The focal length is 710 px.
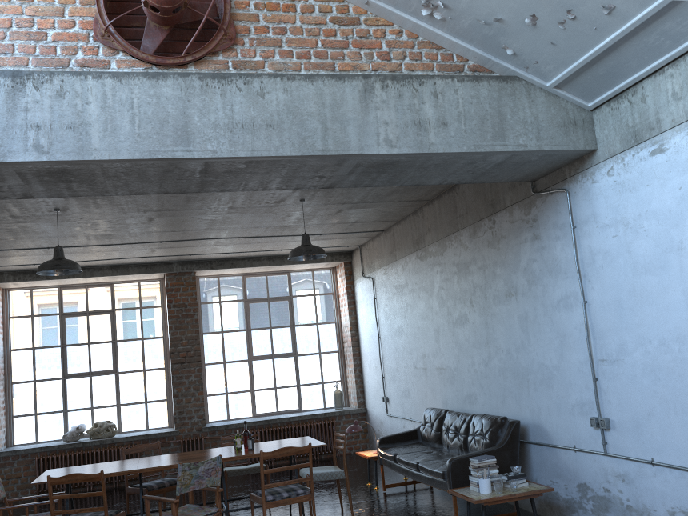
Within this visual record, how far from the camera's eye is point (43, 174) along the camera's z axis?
531 centimetres

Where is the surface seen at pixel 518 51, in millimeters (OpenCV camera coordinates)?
(1421, -1685, 5769)

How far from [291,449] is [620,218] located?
157 inches

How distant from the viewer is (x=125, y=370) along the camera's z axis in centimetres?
1356

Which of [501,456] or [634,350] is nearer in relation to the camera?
[634,350]

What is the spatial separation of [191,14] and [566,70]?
306 centimetres

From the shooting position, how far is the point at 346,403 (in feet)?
47.3

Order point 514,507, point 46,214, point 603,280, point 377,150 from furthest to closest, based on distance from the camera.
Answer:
point 46,214
point 514,507
point 603,280
point 377,150

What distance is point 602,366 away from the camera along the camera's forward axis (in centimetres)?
626

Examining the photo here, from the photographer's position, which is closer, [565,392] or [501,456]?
[565,392]

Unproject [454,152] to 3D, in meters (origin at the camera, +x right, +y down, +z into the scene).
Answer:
(0.90, -0.87, 5.80)

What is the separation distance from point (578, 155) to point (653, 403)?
2.21 m

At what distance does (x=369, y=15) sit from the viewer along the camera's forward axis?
19.4 feet

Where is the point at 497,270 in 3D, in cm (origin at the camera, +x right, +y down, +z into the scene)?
(175, 15, 810)

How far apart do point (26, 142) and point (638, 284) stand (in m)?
4.78

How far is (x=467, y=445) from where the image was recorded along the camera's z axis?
27.2ft

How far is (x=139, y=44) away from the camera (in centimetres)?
565

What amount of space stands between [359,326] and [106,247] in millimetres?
5086

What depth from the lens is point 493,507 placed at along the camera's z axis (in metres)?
8.05

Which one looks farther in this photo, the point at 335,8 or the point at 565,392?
the point at 565,392

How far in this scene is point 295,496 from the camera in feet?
24.3

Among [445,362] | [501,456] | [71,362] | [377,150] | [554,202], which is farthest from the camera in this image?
[71,362]

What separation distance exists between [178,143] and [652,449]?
4.43 meters
